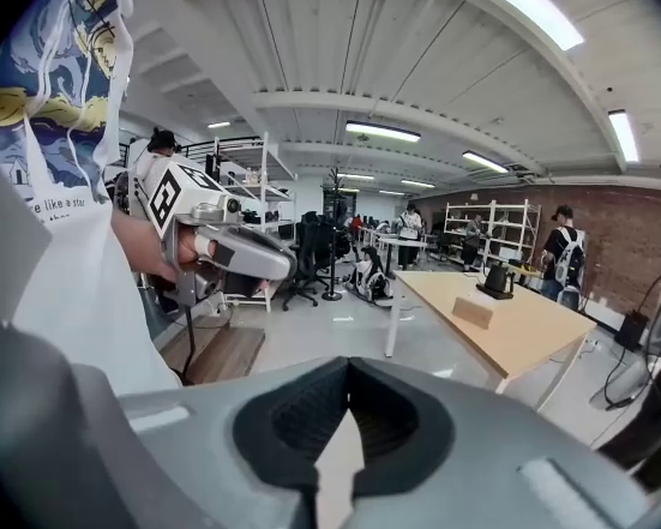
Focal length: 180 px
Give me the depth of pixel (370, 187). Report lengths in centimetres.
Approx. 517.9 centimetres

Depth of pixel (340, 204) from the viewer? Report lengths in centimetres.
Approx. 224.7 centimetres

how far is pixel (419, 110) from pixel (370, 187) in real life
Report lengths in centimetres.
Approx. 318.5 centimetres

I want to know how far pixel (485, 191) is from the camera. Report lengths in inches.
Approx. 153.4 inches

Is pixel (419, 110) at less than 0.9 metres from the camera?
No

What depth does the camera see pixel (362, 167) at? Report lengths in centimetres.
Approx. 495.1 centimetres

